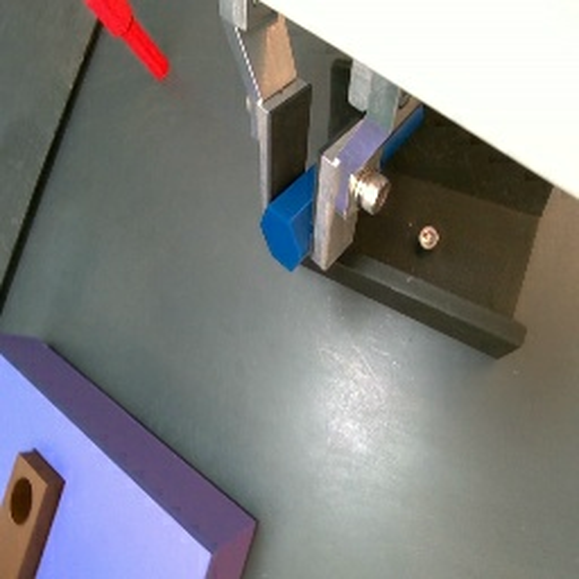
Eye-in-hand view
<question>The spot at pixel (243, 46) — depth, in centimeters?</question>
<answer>approximately 12.3 centimeters</answer>
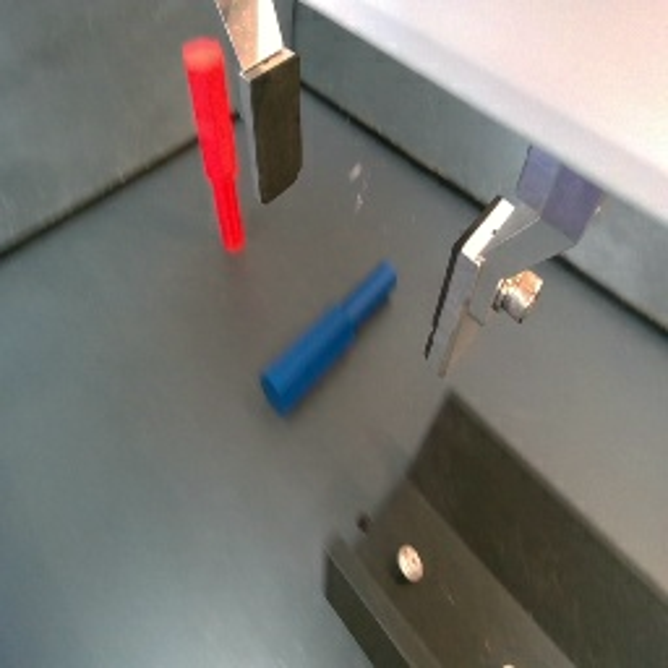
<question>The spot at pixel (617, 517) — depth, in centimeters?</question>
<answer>approximately 20.3 centimeters</answer>
